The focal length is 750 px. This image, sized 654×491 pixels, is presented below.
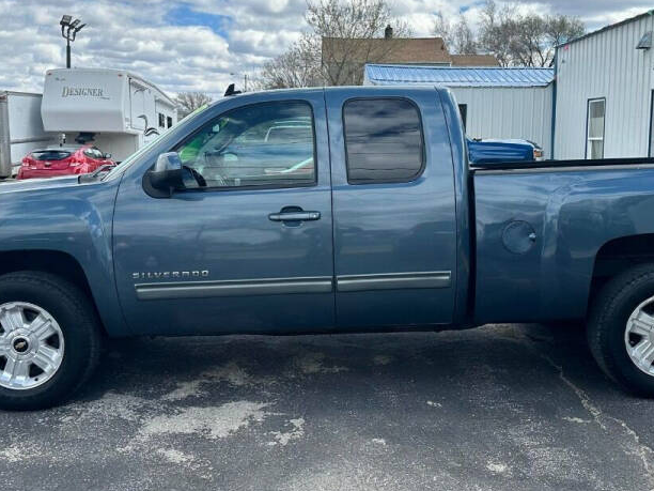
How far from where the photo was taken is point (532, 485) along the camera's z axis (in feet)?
11.5

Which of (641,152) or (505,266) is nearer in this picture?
(505,266)

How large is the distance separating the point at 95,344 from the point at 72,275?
45 centimetres

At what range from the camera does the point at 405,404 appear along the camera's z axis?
451 centimetres

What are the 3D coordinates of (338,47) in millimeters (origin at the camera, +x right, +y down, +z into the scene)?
(583, -10223, 38498)

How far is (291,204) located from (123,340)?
7.41 feet

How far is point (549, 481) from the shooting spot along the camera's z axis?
352 cm

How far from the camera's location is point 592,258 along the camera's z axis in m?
4.34

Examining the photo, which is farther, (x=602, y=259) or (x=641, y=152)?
(x=641, y=152)

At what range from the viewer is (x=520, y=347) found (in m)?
5.69

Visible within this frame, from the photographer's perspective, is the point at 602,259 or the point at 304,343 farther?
the point at 304,343

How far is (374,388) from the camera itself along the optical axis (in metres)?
4.80

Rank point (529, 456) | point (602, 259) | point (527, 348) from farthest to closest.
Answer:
1. point (527, 348)
2. point (602, 259)
3. point (529, 456)

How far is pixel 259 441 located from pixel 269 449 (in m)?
0.13

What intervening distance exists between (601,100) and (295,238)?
11123mm

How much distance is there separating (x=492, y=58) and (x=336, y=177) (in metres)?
58.3

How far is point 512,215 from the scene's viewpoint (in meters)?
4.30

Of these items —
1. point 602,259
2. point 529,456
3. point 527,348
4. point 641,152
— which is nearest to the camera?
point 529,456

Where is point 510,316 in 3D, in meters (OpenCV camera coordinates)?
(1.10, 0.42, 4.48)

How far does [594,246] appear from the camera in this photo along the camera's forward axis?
4311mm

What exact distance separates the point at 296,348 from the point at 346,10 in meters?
34.8

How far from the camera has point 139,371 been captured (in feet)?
17.3

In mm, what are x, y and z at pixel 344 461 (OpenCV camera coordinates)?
(89, 1072, 3772)
